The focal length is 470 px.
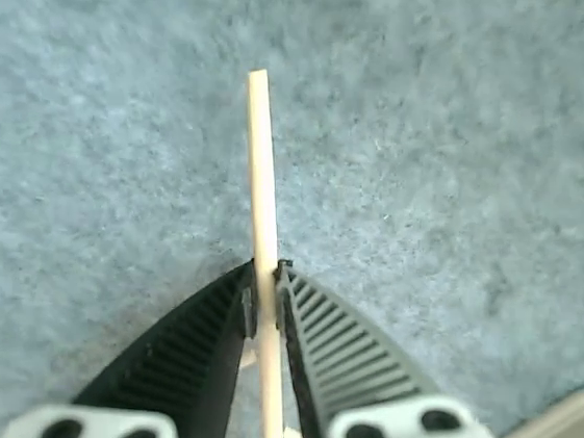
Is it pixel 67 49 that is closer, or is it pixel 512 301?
pixel 67 49

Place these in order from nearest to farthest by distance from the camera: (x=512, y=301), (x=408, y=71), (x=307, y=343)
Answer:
(x=307, y=343) < (x=408, y=71) < (x=512, y=301)

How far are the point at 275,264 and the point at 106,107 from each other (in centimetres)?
5.9

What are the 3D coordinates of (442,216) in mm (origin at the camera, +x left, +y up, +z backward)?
(-43, 1, -135)

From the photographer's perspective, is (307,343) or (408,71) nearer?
(307,343)

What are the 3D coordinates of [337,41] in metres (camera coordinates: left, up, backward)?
(-0.011, 0.043, -0.114)

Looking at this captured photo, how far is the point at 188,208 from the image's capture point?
0.419 feet

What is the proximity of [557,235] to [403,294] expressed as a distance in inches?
1.87

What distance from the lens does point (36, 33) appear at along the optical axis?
10.8 centimetres

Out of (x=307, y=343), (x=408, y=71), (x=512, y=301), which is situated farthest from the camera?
(x=512, y=301)

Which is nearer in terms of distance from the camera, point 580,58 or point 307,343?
point 307,343

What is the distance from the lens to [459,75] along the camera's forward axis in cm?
12.0

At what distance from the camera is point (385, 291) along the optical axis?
143mm

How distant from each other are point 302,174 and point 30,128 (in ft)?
0.230

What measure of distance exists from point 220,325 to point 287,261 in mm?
30

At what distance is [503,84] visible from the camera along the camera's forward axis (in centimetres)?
12.2

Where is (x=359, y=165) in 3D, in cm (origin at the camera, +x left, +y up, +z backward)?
(-1.8, 1.4, -12.7)

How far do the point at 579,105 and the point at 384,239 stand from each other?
61 millimetres

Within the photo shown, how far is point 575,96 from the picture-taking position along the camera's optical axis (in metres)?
0.125

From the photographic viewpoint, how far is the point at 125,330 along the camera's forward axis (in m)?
0.141

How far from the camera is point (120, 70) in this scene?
0.369 ft

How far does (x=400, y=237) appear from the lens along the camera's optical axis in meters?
0.137

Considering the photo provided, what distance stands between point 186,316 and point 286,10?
7.5cm
